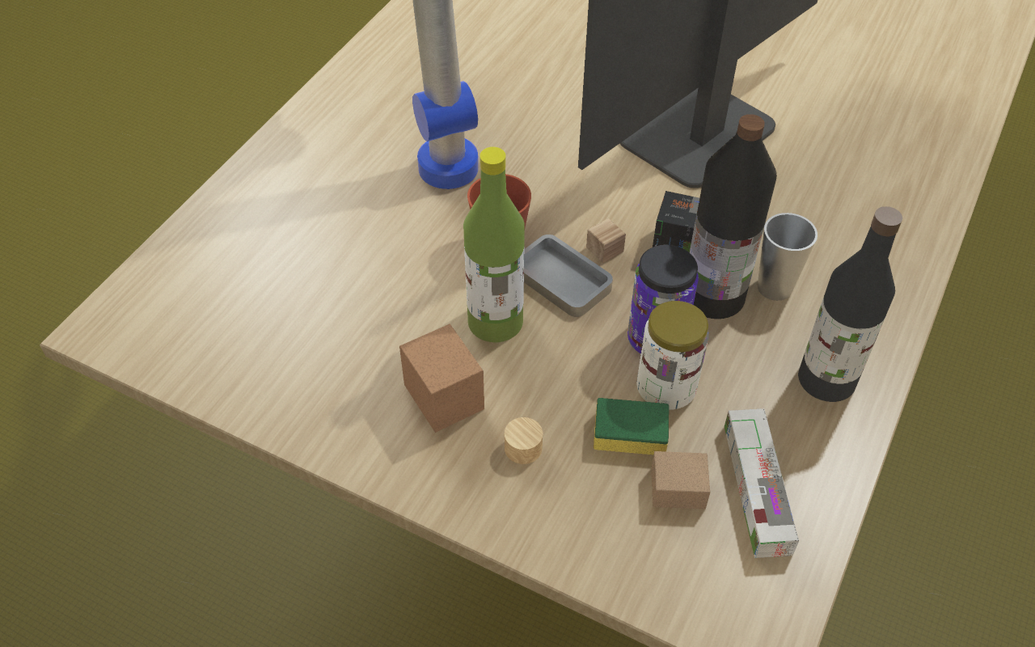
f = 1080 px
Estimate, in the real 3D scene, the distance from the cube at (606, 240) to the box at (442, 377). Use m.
0.35
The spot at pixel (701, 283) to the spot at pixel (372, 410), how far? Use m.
0.47
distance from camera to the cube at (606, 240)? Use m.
1.54
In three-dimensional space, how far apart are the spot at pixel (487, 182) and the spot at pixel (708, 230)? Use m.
0.30
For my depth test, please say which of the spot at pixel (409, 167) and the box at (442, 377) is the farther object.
spot at pixel (409, 167)
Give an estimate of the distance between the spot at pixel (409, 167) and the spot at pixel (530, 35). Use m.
0.39
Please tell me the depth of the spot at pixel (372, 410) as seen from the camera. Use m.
1.39
